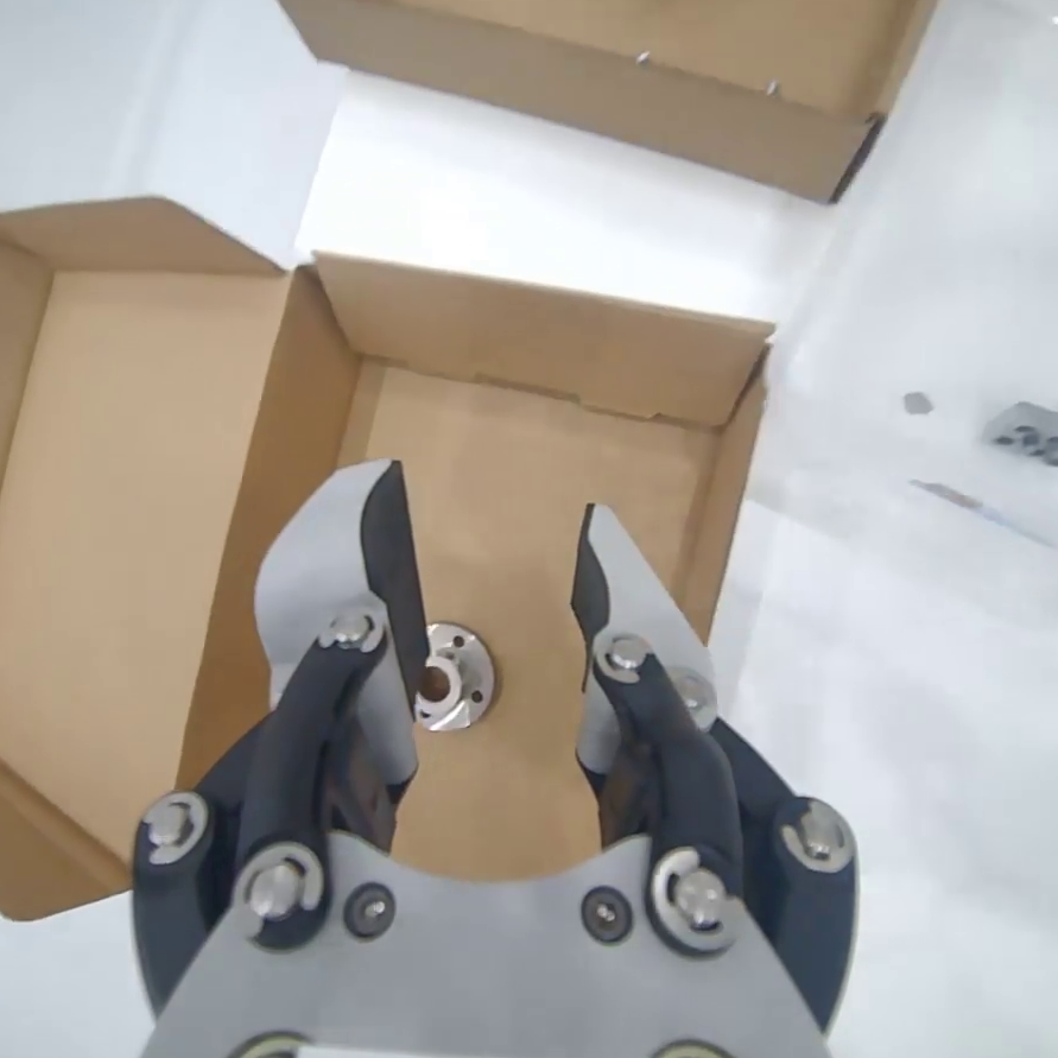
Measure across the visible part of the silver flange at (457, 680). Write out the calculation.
Physical span ≈ 5.4 cm
Edges: (449, 731), (466, 628)
Span in the image = √((466 − 449)² + (731 − 628)²) = 104 px
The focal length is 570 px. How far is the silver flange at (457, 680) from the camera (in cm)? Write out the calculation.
Depth = focal length × physical span / span in the image = 570 × 5.4 / 104 = 29.6 cm
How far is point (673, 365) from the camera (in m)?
0.240
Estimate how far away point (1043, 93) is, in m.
0.253
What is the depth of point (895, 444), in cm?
26.3
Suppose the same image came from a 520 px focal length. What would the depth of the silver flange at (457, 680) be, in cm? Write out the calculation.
Depth = focal length × physical span / span in the image = 520 × 5.4 / 104 = 27.0 cm
